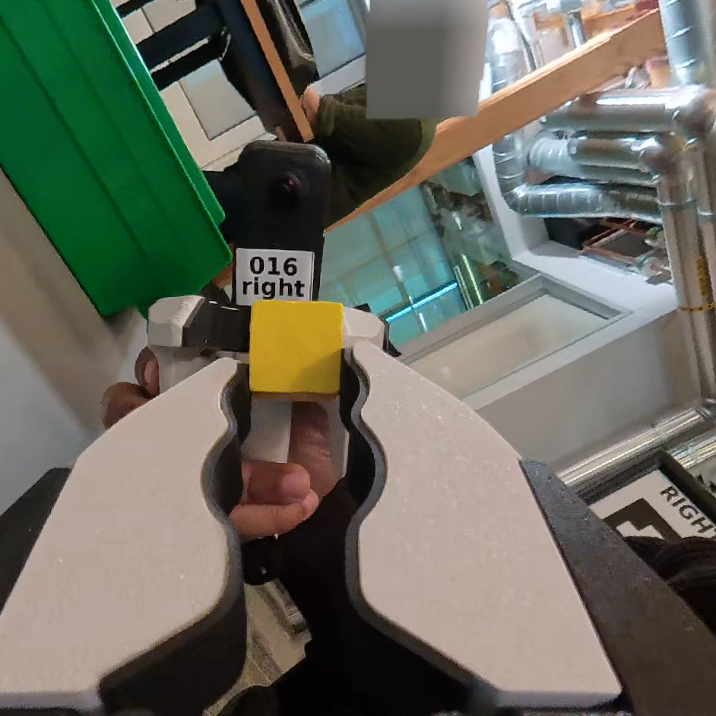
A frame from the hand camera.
Operator: The spot at pixel (283, 250) closer than 16 centimetres to the lens?
Robot: nope
Operator: How far from the camera would you say the green bin near (13, 30) is? Use a full sentence.
Robot: From the look of it, the green bin near (13, 30) is 34.7 centimetres from the camera.
Operator: Give me the range from the camera to the spot at pixel (21, 698). Use a full sentence.
Robot: The spot at pixel (21, 698) lies at roughly 5.7 centimetres from the camera.
Operator: Distance between the green bin near (13, 30) and the spot at pixel (596, 620) please
Use a full sentence.
Robot: Measured point to point, the green bin near (13, 30) and the spot at pixel (596, 620) are 41.6 centimetres apart.
Operator: Camera distance of the spot at pixel (500, 299)? Use a full sentence.
Robot: From the look of it, the spot at pixel (500, 299) is 437.2 centimetres from the camera.
